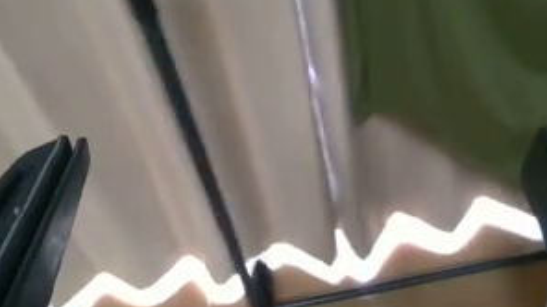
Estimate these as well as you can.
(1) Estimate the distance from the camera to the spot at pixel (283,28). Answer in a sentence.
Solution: From where the picture was taken, the spot at pixel (283,28) is about 79.8 cm away.
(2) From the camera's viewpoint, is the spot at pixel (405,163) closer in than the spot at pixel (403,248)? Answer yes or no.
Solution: Yes
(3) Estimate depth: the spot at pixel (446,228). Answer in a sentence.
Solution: The estimated depth of the spot at pixel (446,228) from the camera is 118.5 cm.
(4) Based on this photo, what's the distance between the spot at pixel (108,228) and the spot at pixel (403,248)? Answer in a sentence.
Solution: The straight-line distance between the spot at pixel (108,228) and the spot at pixel (403,248) is 58.1 cm.
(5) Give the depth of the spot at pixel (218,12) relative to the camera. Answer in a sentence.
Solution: In camera coordinates, the spot at pixel (218,12) has a depth of 78.8 cm.
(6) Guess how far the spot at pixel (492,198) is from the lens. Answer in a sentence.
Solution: Looking through the camera, the spot at pixel (492,198) is about 113.7 cm away.
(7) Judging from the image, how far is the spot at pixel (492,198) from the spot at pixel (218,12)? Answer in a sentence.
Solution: The real-world distance between the spot at pixel (492,198) and the spot at pixel (218,12) is approximately 65.1 cm.
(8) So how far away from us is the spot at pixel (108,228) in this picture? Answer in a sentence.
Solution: From the look of it, the spot at pixel (108,228) is 111.4 cm from the camera.
